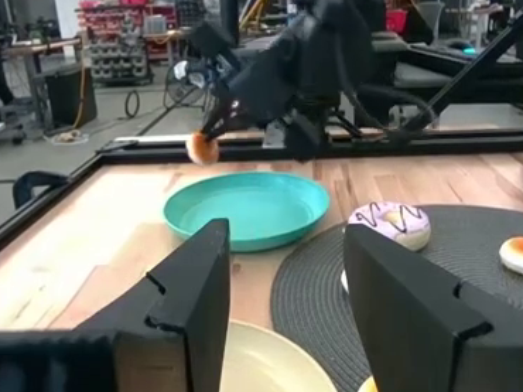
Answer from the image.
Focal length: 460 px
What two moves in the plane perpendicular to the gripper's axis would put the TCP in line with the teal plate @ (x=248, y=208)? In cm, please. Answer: left by 1.6 and down by 18.0
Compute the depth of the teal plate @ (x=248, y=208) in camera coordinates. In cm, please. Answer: 53.8
